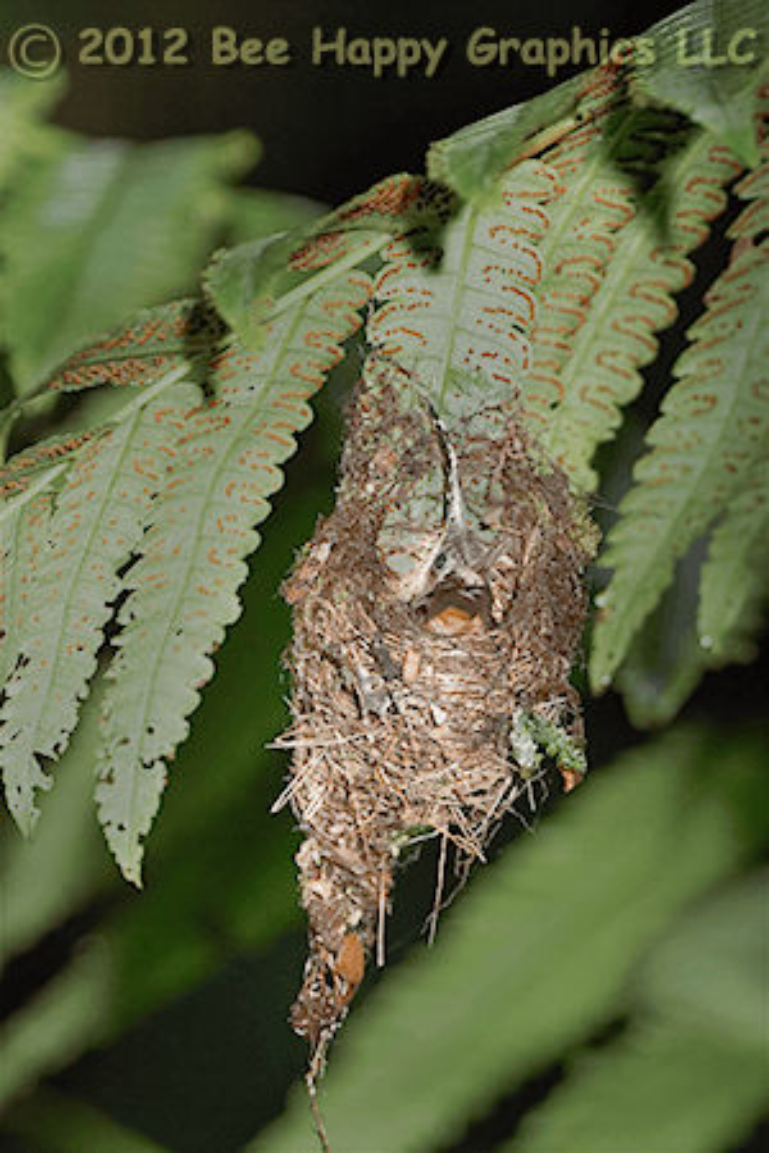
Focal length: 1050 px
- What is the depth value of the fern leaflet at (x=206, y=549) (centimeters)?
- 29.4 cm, roughly.
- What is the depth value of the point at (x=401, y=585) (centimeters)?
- 30.8 cm, roughly.
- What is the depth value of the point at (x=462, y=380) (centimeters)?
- 26.5 cm, roughly.
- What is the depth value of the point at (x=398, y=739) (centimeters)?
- 32.1 cm, roughly.
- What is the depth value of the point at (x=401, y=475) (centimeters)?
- 30.4 cm, roughly.
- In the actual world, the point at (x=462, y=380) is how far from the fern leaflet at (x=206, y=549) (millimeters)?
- I get 86 mm.
